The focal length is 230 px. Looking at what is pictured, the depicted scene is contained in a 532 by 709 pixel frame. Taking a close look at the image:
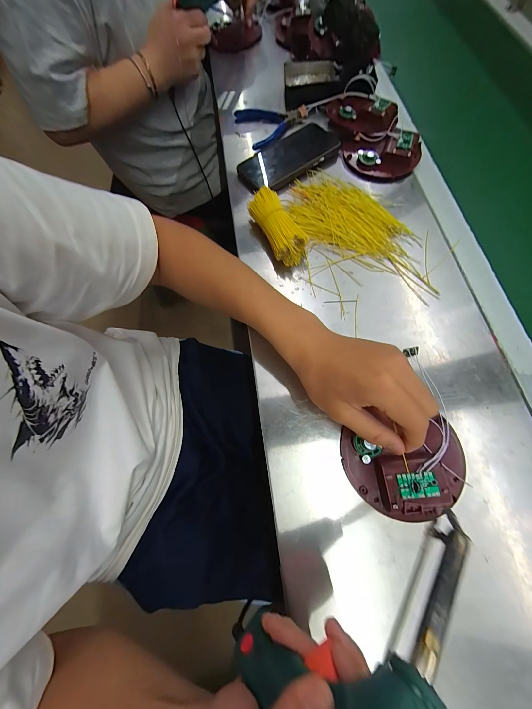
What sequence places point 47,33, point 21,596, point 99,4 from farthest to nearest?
point 99,4 → point 47,33 → point 21,596

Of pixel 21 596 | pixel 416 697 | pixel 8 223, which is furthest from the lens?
pixel 21 596

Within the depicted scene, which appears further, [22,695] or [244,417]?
[244,417]

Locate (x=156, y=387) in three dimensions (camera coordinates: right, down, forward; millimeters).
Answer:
(-168, 51, 360)

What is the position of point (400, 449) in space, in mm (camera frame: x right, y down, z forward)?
(114, 81, 199)

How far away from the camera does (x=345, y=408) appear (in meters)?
0.199

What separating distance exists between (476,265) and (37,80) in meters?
0.706

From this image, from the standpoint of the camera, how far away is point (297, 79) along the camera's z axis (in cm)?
43.8

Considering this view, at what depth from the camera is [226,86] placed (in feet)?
1.953

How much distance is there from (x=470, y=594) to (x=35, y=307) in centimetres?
45.5

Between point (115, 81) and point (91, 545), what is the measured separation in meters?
0.751

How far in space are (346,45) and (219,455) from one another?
0.743 metres

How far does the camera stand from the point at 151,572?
1.083 ft

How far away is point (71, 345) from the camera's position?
21.1 cm

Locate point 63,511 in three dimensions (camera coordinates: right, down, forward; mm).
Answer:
(-187, 145, 216)

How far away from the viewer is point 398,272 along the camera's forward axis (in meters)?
0.321

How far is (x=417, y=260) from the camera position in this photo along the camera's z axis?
325 mm

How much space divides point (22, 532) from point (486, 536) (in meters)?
0.407

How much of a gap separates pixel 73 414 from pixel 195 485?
0.216 metres

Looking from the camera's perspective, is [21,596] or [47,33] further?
[47,33]

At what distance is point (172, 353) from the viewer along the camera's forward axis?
44.2cm

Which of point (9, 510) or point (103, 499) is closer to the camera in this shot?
point (9, 510)

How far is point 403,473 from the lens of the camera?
0.226 m
